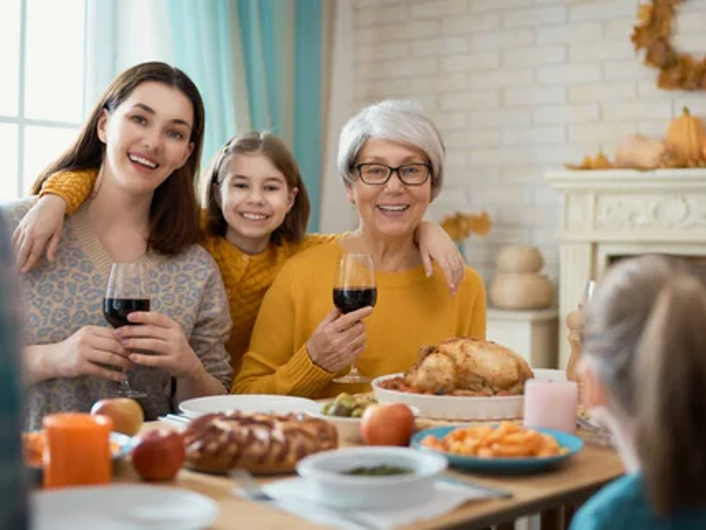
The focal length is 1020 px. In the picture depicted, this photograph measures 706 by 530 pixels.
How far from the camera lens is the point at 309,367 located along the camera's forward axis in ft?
7.76

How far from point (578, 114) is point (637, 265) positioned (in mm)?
3914

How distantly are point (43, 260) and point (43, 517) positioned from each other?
4.42 feet

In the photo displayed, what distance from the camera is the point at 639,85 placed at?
15.9 feet

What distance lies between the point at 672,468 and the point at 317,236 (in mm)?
1834

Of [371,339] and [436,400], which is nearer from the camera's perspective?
[436,400]

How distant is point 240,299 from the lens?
276cm

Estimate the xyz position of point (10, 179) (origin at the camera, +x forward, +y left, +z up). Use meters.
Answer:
(4.18, 1.39, 0.35)

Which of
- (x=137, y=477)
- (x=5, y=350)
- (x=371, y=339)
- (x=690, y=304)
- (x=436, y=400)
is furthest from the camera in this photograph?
(x=371, y=339)

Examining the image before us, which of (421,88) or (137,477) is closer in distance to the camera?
(137,477)

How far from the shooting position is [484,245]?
5.29 metres

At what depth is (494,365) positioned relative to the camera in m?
2.01

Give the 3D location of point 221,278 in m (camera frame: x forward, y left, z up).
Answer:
(2.72, 0.35, -0.04)

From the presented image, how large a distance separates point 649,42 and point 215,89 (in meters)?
2.02

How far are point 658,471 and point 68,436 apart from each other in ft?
2.64

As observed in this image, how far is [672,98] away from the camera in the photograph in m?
4.75

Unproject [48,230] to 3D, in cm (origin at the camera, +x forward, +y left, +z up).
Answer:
(243, 72, 8)

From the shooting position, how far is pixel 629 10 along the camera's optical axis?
16.0 ft

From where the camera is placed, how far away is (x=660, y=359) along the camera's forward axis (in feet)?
3.76

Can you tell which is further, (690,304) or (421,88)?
(421,88)

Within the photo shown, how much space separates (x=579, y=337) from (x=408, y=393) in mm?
390

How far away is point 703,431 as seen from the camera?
1.17 m

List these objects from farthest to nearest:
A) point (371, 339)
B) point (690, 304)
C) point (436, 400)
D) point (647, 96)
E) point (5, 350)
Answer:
point (647, 96), point (371, 339), point (436, 400), point (690, 304), point (5, 350)
